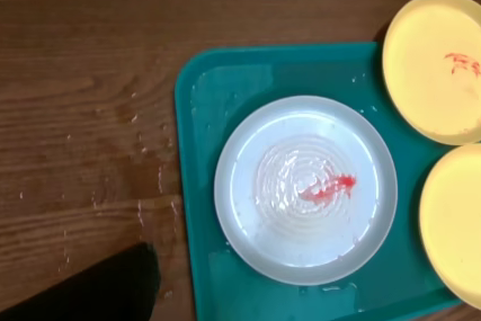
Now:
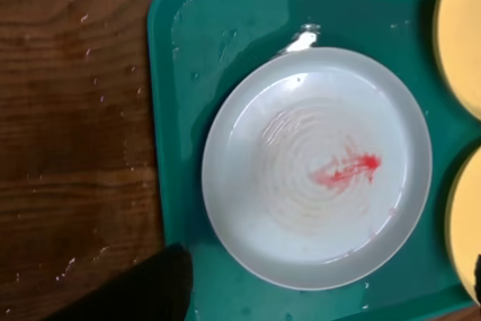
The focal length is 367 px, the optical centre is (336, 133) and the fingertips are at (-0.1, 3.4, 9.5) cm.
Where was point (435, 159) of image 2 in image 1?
[400, 174]
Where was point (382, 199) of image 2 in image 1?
[361, 211]
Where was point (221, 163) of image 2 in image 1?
[228, 189]
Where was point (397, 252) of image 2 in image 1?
[376, 253]
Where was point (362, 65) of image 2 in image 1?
[329, 106]
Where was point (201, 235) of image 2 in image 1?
[216, 246]
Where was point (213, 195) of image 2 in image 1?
[224, 213]
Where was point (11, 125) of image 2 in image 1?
[85, 169]
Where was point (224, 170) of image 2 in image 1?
[231, 193]
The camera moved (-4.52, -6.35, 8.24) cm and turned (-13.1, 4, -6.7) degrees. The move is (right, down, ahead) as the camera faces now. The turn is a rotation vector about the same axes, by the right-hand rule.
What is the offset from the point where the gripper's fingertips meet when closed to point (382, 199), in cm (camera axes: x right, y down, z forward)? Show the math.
Match in image 1: (361, 211)
Lens distortion: small
Without the rotation = (361, 211) rotated by (13.1, -4, 6.7) degrees = (331, 127)
Shift in y = 127 - 199 = -72 px
Pixels from centre = 127 - 133 = -6 px
Depth = (focal length · move down - pixels from centre · move ahead) / shift = (367 · (-6.35) - (-6) · 8.24) / (-72) = (-2330.45 - (-49.44)) / (-72) = -2281.01 / (-72) = 31.7 cm
Right of the camera = (x - centre x) · depth / focal length = (382 - 336) · 31.7 / 367 = 4.0 cm
Down from the camera = (y - centre y) · depth / focal length = (199 - 133) · 31.7 / 367 = 5.7 cm
From the fingertips = (right, down, depth) - fingertips = (4.0, 5.7, 31.7) - (-0.1, 3.4, 9.5) = (4.1, 2.3, 22.2) cm
Between the fingers? no
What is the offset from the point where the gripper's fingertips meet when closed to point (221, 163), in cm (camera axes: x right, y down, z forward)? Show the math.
Match in image 1: (228, 189)
Lens distortion: small
Without the rotation = (228, 189) rotated by (13.1, -4, 6.7) degrees = (199, 90)
Shift in y = 90 - 163 = -73 px
Pixels from centre = 90 - 133 = -43 px
Depth = (focal length · move down - pixels from centre · move ahead) / shift = (367 · (-6.35) - (-43) · 8.24) / (-73) = (-2330.45 - (-354.32)) / (-73) = -1976.13 / (-73) = 27.1 cm
Right of the camera = (x - centre x) · depth / focal length = (221 - 336) · 27.1 / 367 = -8.5 cm
Down from the camera = (y - centre y) · depth / focal length = (163 - 133) · 27.1 / 367 = 2.2 cm
From the fingertips = (right, down, depth) - fingertips = (-8.5, 2.2, 27.1) - (-0.1, 3.4, 9.5) = (-8.4, -1.2, 17.6) cm
Between the fingers? no
